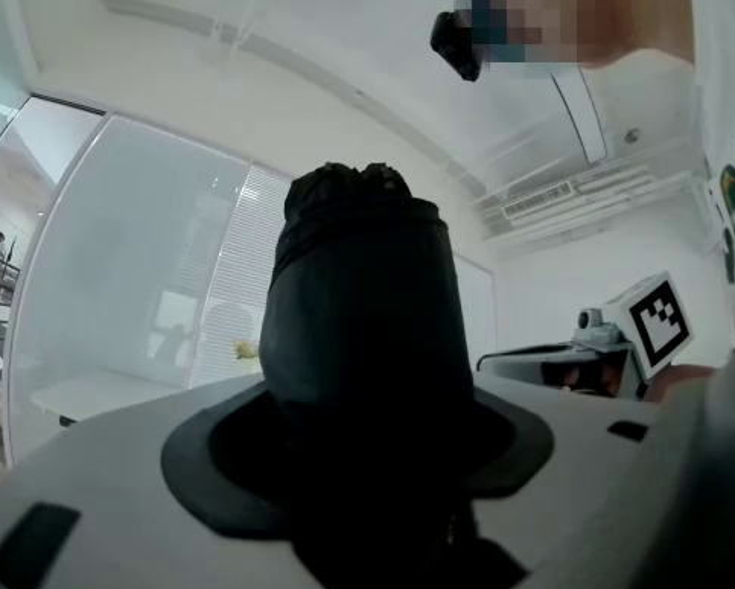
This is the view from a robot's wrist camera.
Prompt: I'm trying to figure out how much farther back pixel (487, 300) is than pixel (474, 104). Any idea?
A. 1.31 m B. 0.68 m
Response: A. 1.31 m

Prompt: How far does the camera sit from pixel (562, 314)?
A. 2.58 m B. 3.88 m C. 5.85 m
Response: A. 2.58 m

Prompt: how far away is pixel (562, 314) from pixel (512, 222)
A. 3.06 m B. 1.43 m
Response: B. 1.43 m

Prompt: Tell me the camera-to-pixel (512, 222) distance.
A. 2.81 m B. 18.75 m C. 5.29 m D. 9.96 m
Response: A. 2.81 m

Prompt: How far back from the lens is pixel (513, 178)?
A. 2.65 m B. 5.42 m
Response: A. 2.65 m

